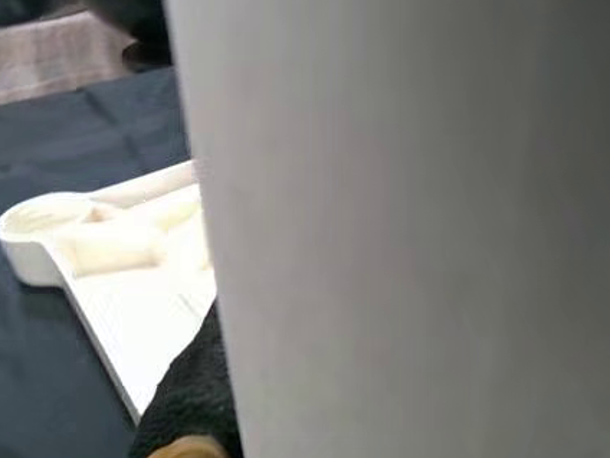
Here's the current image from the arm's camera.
How far away from the viewer does the thick white table leg seen at (468,167) sit?
1: 59 mm
2: 42 mm
3: 118 mm
4: 84 mm
2: 42 mm
How far is pixel (51,402) from where the picture was taken?
1: 122 mm
2: 226 mm
2: 226 mm
How far is pixel (363,435) from where the picture was taken?
1: 99 mm
2: 57 mm
3: 304 mm
4: 174 mm
2: 57 mm
Report the depth value at pixel (557,251).
1: 44 mm
2: 20 mm
1: 44 mm
From this vantage point, how far off is pixel (118,395)?
1: 418 mm
2: 780 mm
3: 224 mm
3: 224 mm
Need to know the nearer one: pixel (20,370) or pixel (278,123).
1: pixel (20,370)
2: pixel (278,123)
2: pixel (278,123)
How far are pixel (121,308) and the thick white table leg seen at (468,167) from each other?
1: 232 mm
2: 133 mm
1: 232 mm
Pixel (121,308) is how far from the camera?
1: 252 mm
2: 115 mm
1: 252 mm
